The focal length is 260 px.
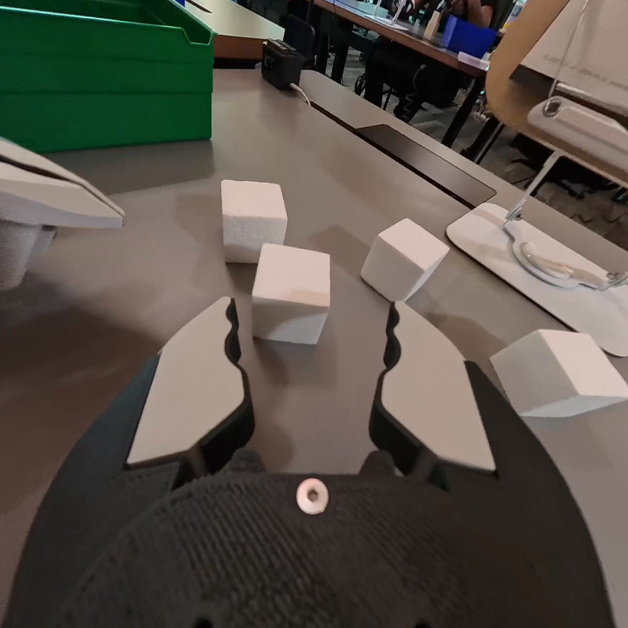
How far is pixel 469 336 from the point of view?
24.2cm

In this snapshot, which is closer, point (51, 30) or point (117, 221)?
point (117, 221)

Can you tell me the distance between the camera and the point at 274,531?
1.80 inches

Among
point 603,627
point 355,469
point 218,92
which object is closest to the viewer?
point 603,627

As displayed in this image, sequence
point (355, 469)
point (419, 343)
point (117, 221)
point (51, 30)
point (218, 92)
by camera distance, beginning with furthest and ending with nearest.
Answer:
point (218, 92)
point (51, 30)
point (355, 469)
point (117, 221)
point (419, 343)

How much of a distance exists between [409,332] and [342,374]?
0.326 feet

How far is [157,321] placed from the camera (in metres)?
0.19

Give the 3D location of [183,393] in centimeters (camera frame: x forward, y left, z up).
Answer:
(7.6, 3.8, -2.3)

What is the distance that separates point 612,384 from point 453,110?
4.64 m

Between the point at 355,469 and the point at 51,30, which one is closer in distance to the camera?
the point at 355,469

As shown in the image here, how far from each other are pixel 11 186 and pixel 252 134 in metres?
0.34

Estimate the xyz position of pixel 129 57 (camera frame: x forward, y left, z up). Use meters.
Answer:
(0.242, 0.170, 0.236)

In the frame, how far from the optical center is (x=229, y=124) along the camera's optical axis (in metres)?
0.38

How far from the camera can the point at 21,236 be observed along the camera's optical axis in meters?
0.12

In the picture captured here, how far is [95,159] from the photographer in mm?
273

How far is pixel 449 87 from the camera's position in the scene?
141.6 centimetres

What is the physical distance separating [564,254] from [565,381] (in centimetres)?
28.2

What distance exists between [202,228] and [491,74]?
0.30 metres

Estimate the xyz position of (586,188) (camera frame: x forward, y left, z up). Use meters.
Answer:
(2.755, -2.850, 1.308)

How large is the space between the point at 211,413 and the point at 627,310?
1.544 ft

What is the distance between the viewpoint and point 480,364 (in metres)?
0.23

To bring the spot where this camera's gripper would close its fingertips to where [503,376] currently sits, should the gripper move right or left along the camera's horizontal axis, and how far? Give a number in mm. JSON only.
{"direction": "right", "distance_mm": 156}

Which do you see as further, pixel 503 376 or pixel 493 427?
pixel 503 376

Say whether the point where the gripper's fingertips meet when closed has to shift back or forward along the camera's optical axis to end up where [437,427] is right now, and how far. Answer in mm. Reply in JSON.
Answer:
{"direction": "back", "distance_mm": 78}

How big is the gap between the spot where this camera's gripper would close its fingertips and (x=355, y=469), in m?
0.10

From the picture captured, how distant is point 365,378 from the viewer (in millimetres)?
196

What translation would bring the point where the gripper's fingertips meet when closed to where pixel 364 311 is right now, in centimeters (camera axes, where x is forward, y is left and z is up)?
(8.7, -4.5, -0.5)
